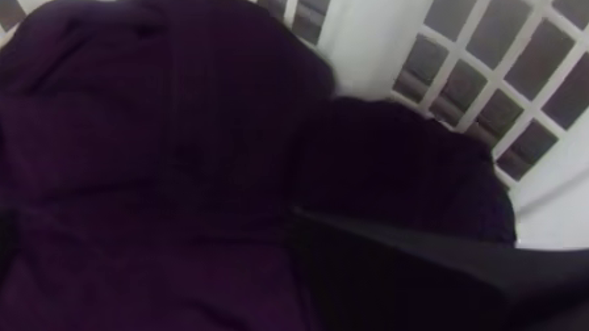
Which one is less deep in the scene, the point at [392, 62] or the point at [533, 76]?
The point at [533, 76]
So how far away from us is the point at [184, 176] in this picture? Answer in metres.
Approx. 0.172 m
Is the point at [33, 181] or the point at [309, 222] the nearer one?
The point at [309, 222]
